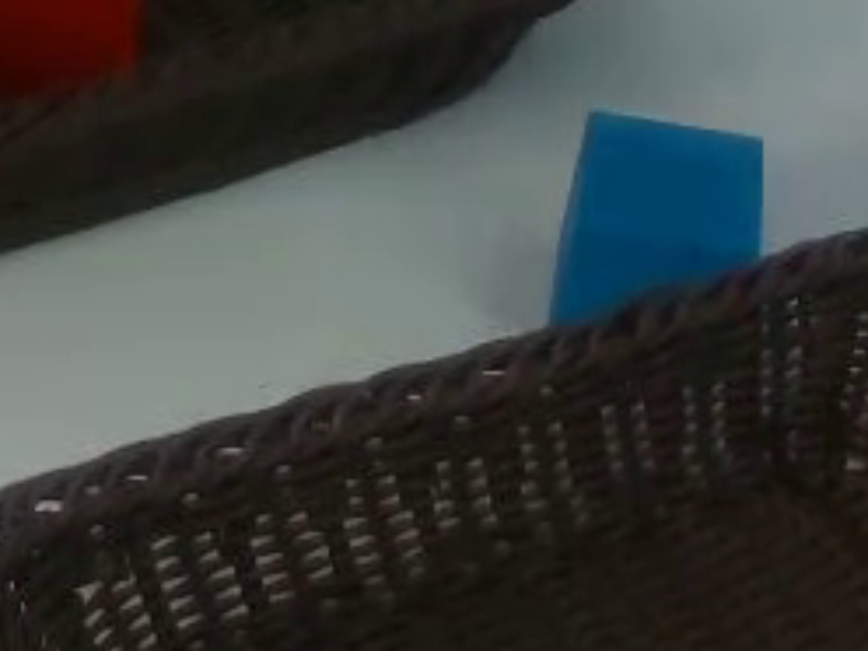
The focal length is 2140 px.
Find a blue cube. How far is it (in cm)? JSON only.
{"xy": [663, 204], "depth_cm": 57.7}
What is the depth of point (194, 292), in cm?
61.3
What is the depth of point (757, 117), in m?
0.685
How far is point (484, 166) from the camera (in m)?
0.661
